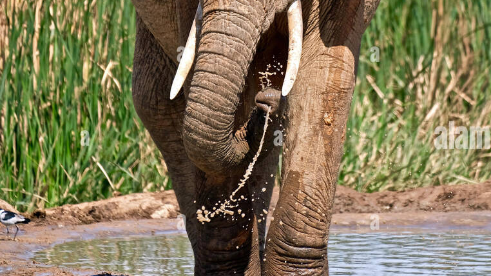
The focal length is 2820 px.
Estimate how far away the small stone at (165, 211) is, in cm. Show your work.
Edges: (150, 214), (177, 213)
Real size ~ 15.4 cm
Apparent size = sqrt((177 - 150)**2 + (214 - 213)**2) = 27 px
Distance = focal length * real size / apparent size = 2820 * 15.4 / 27 = 1608.4 cm
